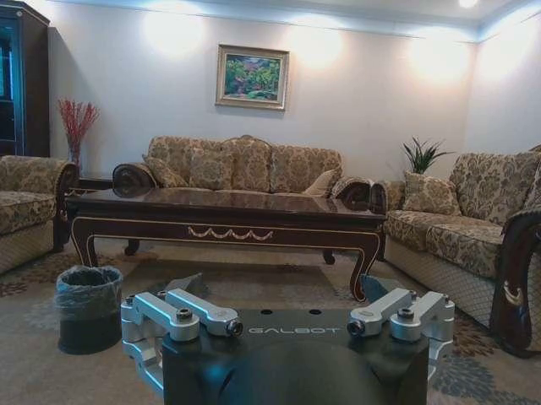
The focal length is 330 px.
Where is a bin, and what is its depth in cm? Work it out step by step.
Pixel: (88, 306)
Opposite edges: (87, 354), (88, 267)
Span in the image = sqrt((88 - 87)**2 + (354 - 267)**2) = 87 px
Real span ~ 34.4 cm
Distance from the camera = focal length * real span / span in the image = 330 * 34.4 / 87 = 130.5 cm
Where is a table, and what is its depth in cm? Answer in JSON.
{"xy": [228, 203], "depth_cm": 189.7}
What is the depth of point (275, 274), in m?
2.272
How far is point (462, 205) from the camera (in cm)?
256.9
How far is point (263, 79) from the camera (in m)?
3.705
